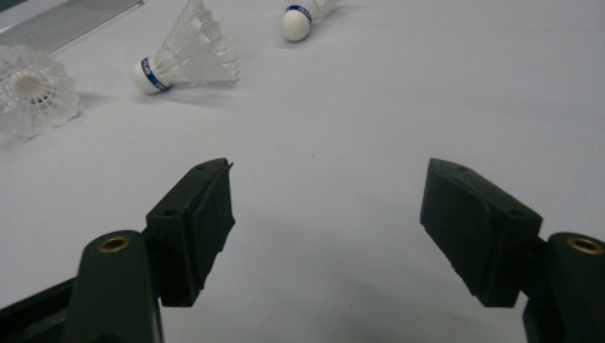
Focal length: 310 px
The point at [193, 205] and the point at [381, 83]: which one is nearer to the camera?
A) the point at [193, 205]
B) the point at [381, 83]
A)
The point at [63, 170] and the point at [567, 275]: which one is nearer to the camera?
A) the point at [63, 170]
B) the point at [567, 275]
B)
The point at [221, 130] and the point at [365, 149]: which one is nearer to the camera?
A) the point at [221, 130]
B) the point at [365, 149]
B)
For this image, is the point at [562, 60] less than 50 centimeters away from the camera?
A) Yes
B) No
A)
